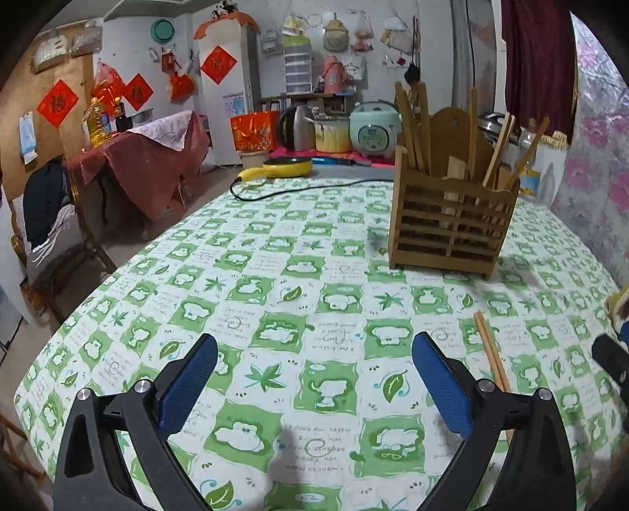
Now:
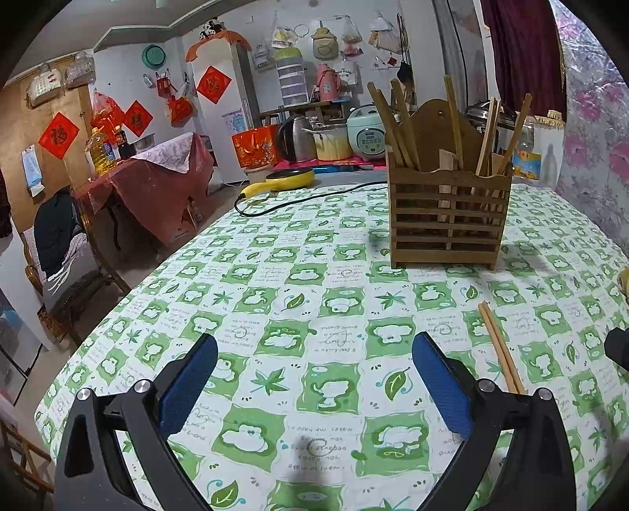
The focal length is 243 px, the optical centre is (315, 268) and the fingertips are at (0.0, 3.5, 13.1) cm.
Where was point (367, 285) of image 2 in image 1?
[365, 283]
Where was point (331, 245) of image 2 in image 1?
[329, 238]
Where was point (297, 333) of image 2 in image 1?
[293, 328]
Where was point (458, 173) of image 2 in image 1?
[468, 183]
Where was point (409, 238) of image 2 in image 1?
[410, 241]
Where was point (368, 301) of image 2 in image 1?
[366, 300]
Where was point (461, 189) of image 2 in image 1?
[467, 199]
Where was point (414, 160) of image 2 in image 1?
[427, 165]
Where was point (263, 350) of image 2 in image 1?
[259, 344]
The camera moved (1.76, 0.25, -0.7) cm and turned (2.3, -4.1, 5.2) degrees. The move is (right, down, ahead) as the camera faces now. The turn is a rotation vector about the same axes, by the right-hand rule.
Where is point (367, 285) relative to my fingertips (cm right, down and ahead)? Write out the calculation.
In image 1: (365, 283)
Lens distortion: small
With the camera's turn undone = (365, 283) rotated by (-2.3, 4.1, -5.2) degrees = (385, 288)
Shift in x = 385 - 367 = 18 px
Pixels from centre = 385 - 315 = 70 px
Depth = (focal length * move right - pixels from centre * move ahead) / shift = (243 * 1.76 - 70 * (-0.7)) / 18 = (427.68 - (-49)) / 18 = 476.68 / 18 = 26.5 cm
Right of the camera = (x - centre x) * depth / focal length = (367 - 315) * 26.5 / 243 = 5.7 cm
Down from the camera = (y - centre y) * depth / focal length = (285 - 268) * 26.5 / 243 = 1.9 cm
From the fingertips = (right, down, depth) - fingertips = (5.7, 1.9, 26.5) - (0.0, 3.5, 13.1) = (5.7, -1.6, 13.4) cm
Would closing now pinch that exact spot? no
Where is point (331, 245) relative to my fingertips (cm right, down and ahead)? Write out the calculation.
In image 1: (329, 238)
Lens distortion: small
With the camera's turn undone = (329, 238) rotated by (-2.3, 4.1, -5.2) degrees = (344, 246)
Shift in x = 344 - 331 = 13 px
Pixels from centre = 344 - 315 = 29 px
Depth = (focal length * move right - pixels from centre * move ahead) / shift = (243 * 1.76 - 29 * (-0.7)) / 13 = (427.68 - (-20.3)) / 13 = 447.98 / 13 = 34.5 cm
Right of the camera = (x - centre x) * depth / focal length = (331 - 315) * 34.5 / 243 = 2.3 cm
Down from the camera = (y - centre y) * depth / focal length = (245 - 268) * 34.5 / 243 = -3.3 cm
From the fingertips = (right, down, depth) - fingertips = (2.3, -3.3, 34.5) - (0.0, 3.5, 13.1) = (2.3, -6.8, 21.4) cm
Would closing now pinch that exact spot? no
